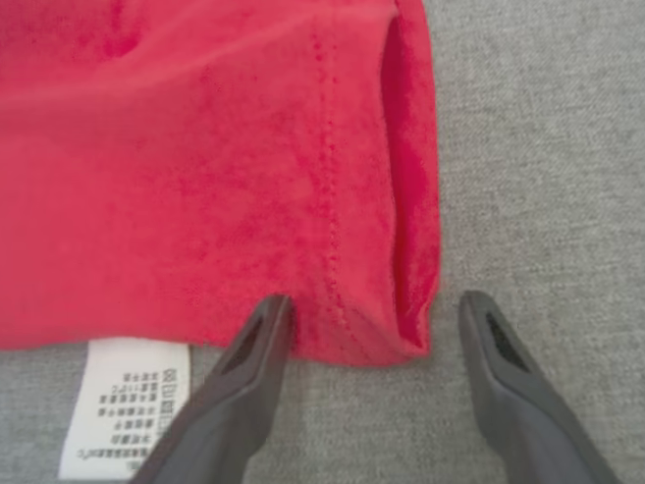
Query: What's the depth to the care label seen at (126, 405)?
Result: About 115mm.
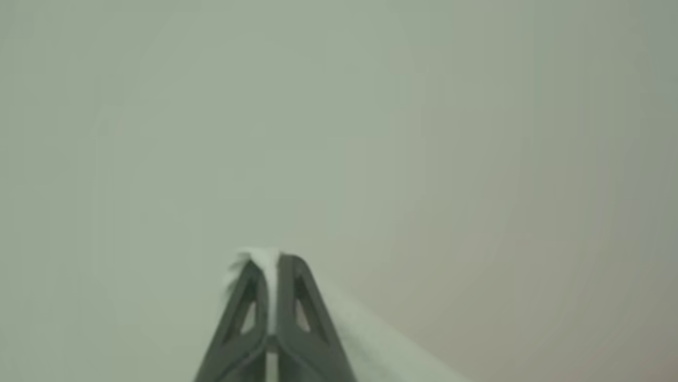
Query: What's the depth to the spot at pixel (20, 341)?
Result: About 194mm.
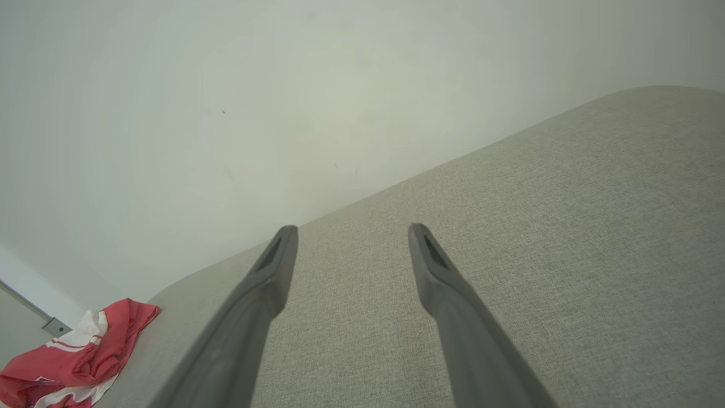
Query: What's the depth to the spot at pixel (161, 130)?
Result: About 607mm.
